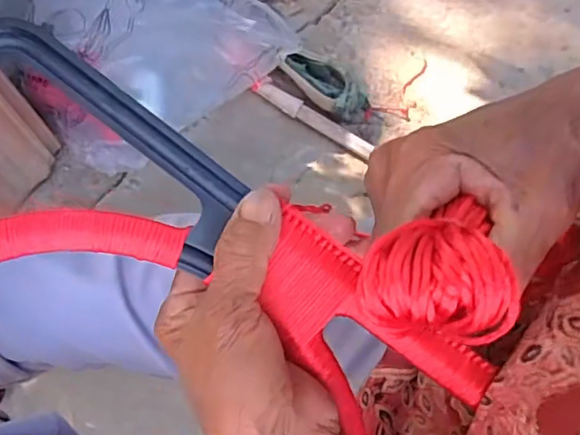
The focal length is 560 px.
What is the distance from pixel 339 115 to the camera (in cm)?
93.1

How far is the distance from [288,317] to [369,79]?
0.808 metres

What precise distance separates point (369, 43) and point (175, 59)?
358 mm

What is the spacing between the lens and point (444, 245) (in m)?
0.197

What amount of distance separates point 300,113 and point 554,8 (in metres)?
0.541

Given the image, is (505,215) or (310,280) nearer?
(505,215)

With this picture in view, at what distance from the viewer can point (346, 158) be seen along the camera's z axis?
926mm

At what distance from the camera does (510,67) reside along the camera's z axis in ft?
3.490

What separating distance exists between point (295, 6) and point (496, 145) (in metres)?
0.917

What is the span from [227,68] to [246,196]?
61.8 centimetres

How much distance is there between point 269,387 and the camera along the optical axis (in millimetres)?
216

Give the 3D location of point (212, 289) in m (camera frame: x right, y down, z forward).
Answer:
(-0.032, 0.030, 0.226)

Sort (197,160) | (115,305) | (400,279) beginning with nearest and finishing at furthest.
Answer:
(400,279)
(197,160)
(115,305)

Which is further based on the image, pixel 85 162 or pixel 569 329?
pixel 85 162

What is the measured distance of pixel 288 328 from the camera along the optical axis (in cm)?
25.6

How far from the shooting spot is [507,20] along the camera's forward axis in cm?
111.4

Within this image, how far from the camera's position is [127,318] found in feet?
1.186

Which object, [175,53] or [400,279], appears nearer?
[400,279]

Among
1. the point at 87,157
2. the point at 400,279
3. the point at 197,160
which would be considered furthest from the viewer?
the point at 87,157

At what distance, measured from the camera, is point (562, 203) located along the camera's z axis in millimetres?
226

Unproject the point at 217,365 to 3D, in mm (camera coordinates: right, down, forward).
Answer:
(-29, 58, 212)

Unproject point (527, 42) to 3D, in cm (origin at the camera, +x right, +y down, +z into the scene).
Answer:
(41.1, -30.1, 110.2)

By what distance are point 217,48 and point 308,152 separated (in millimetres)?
215
